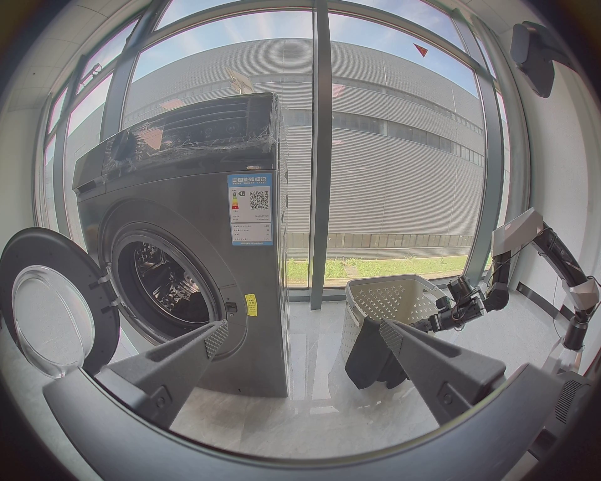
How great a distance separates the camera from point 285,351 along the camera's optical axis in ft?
1.196

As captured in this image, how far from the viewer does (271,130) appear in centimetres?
19.8

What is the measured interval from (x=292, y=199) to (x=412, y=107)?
0.943 m

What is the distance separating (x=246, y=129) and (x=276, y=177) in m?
0.082

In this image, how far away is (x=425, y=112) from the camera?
0.691 meters

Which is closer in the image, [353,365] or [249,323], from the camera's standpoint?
[249,323]

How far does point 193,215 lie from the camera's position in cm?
23.6

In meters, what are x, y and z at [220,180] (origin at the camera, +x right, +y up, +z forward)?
(-0.118, 0.089, 0.220)

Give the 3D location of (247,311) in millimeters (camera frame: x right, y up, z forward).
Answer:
(-102, -140, 297)

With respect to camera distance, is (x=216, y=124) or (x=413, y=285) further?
(x=413, y=285)

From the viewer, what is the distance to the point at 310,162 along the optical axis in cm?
79.2

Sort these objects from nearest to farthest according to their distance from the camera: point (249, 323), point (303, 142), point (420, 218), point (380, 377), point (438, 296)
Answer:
point (249, 323), point (380, 377), point (438, 296), point (303, 142), point (420, 218)

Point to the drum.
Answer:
[169, 281]

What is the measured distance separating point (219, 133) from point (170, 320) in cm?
53.3

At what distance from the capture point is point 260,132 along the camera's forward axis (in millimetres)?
195

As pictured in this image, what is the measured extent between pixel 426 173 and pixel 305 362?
1.275 meters

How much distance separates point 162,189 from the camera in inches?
8.53

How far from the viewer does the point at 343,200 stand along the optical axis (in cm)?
89.5
